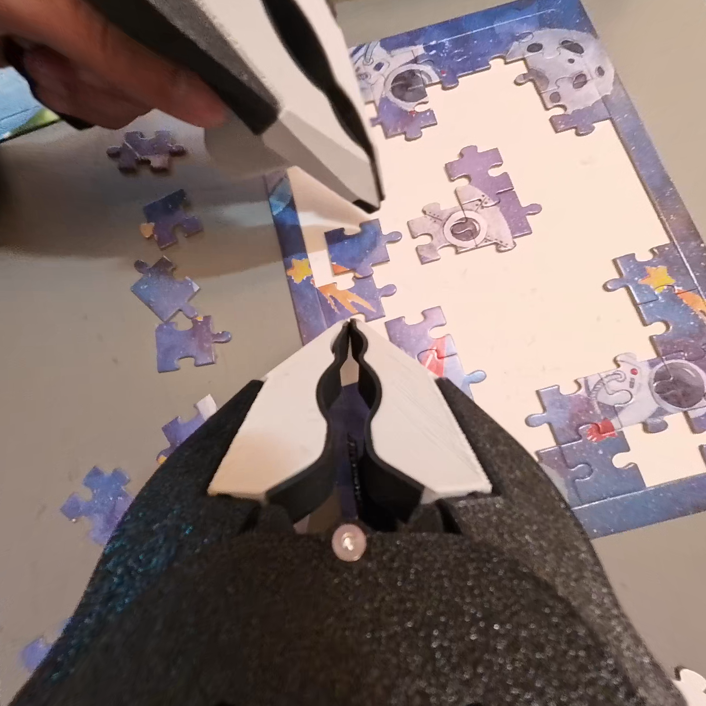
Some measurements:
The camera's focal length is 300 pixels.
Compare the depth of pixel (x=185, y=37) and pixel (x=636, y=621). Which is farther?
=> Pixel (x=636, y=621)
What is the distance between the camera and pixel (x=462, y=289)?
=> 16.1 centimeters
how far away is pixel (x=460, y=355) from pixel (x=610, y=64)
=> 20.0 centimeters
